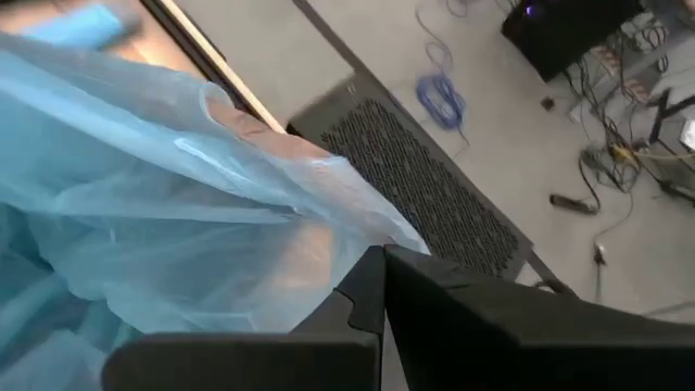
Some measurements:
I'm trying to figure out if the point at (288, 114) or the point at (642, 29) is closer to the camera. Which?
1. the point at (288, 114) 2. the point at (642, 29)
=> 1
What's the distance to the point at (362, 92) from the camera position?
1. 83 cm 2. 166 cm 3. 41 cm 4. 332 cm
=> 1
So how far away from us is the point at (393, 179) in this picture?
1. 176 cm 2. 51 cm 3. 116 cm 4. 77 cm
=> 4
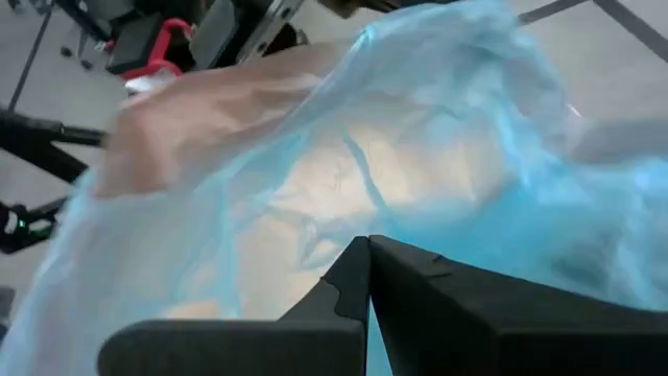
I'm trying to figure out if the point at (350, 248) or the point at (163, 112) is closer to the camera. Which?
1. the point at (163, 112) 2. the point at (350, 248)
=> 2
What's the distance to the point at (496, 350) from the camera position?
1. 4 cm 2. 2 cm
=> 1
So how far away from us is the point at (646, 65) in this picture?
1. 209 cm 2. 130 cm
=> 2
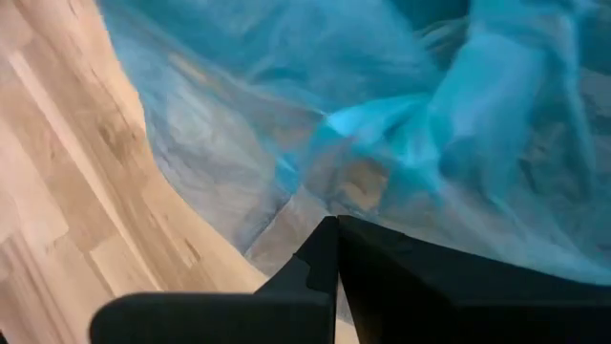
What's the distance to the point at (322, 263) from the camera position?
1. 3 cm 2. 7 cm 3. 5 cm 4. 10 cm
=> 2
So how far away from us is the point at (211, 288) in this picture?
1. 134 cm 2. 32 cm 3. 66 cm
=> 2
